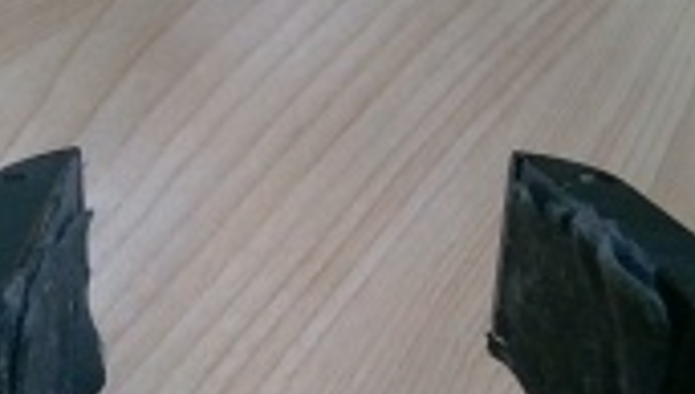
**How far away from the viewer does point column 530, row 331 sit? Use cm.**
It's roughly 10.4 cm from the lens.

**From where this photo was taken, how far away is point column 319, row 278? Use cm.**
17.6 cm.

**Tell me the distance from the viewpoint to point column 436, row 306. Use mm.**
186 mm, roughly.

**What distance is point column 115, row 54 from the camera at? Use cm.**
It's about 17.5 cm away.

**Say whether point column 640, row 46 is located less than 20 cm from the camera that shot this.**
No

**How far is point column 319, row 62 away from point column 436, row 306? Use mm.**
My estimate is 59 mm.

